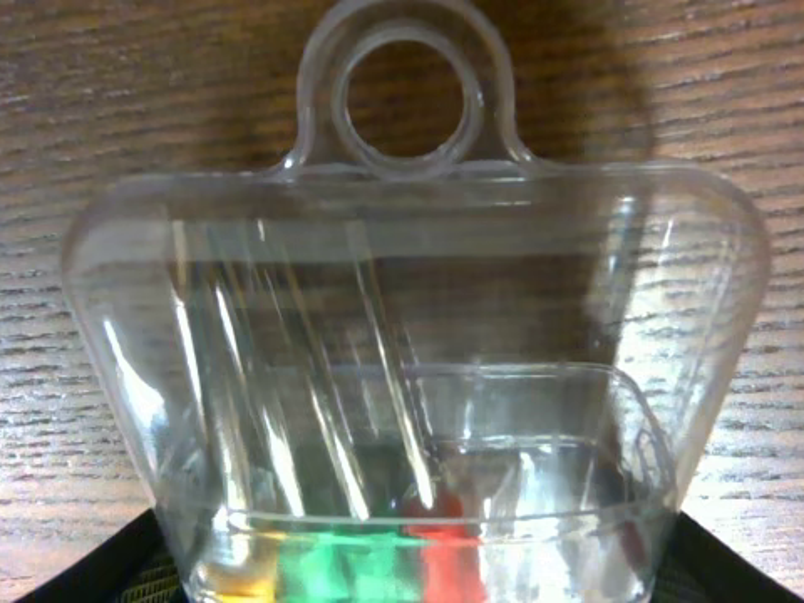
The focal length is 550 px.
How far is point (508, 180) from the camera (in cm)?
6.9
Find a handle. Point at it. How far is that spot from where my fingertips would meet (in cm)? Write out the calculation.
Where the fingertips would meet: at (404, 499), depth: about 9.5 cm
Handle: at (360, 36), depth: about 6.2 cm
Ahead = object depth - fingertip depth = 6.2 - 9.5 = -3.3 cm
Right of the fingertips: about -0.5 cm
Down from the fingertips: about -6.5 cm
Straight-line distance = sqrt(ahead^2 + right^2 + down^2) = sqrt((-3.3)^2 + (-0.5)^2 + (-6.5)^2) = 7.3 cm
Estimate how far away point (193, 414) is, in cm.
8.5
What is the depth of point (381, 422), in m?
0.09
